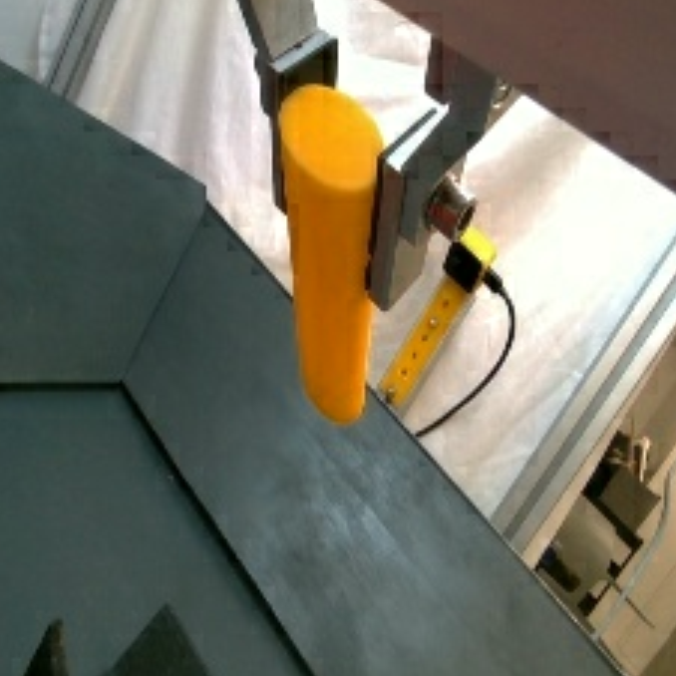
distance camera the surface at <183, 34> 76.1 centimetres
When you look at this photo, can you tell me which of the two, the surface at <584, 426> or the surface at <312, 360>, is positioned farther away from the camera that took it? the surface at <584, 426>
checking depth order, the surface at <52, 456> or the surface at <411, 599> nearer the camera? the surface at <52, 456>
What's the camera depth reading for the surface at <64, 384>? 42.4 centimetres
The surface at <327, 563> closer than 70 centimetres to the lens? yes
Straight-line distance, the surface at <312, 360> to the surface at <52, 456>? 30.4 centimetres
